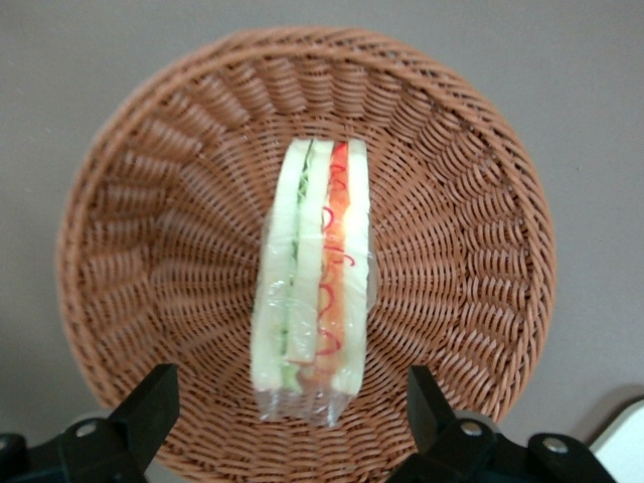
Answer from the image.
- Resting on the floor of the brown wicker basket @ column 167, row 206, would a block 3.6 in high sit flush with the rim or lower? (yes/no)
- no
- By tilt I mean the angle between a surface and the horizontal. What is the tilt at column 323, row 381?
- 18 degrees
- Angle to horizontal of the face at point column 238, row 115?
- 55 degrees
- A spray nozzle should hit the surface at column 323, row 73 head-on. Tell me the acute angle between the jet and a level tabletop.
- 32 degrees
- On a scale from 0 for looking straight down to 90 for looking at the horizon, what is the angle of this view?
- 9 degrees
